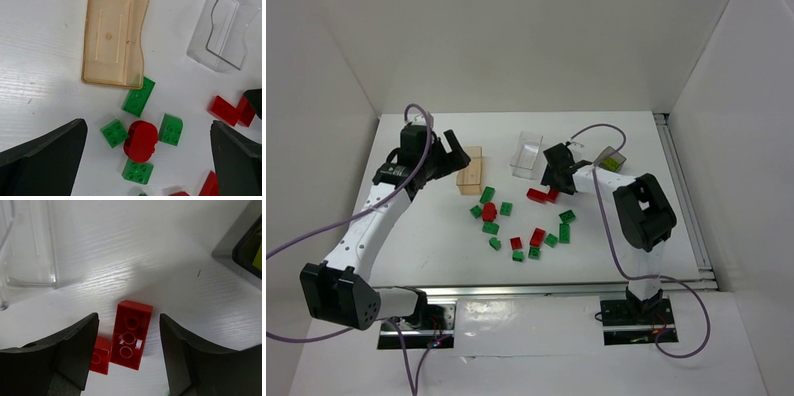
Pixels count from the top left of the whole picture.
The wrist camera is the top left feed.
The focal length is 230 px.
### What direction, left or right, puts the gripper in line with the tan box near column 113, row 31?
left

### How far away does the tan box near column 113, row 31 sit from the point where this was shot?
approximately 0.36 metres

